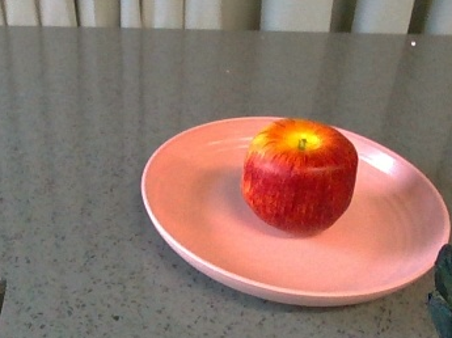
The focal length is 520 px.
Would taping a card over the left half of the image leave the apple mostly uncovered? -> yes
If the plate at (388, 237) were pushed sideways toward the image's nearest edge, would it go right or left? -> right
